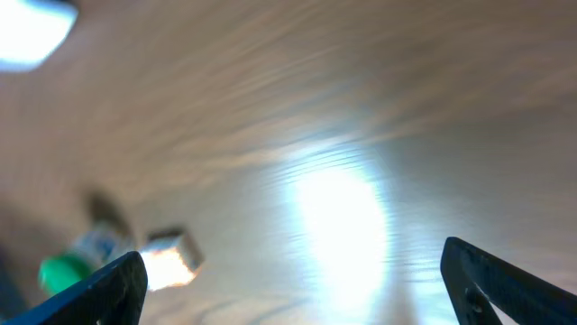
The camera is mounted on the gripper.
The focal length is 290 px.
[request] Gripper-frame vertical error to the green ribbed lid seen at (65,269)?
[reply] It's 18.4 cm down.
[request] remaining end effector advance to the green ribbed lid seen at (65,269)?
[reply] Roughly 18.2 cm ahead of the tips.
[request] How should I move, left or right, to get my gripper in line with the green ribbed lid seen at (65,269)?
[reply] Left!
